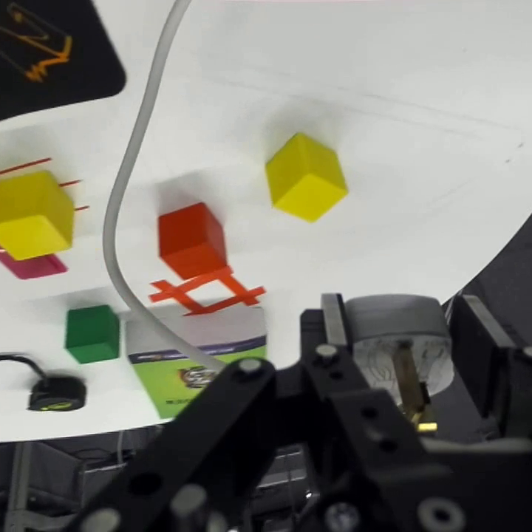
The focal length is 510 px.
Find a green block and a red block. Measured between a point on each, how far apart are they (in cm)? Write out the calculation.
Green block: pixel (92, 326), depth: about 59.2 cm
Red block: pixel (191, 239), depth: about 47.0 cm
Gap in the image plane: about 17.2 cm
Depth gap = 59.2 - 47.0 = 12.2 cm
Total distance = sqrt(gap in the image plane^2 + depth gap^2) = sqrt(17.2^2 + 12.2^2) = 21.1 cm
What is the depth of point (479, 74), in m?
0.415
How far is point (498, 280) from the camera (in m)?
2.257
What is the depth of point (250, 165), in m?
0.455
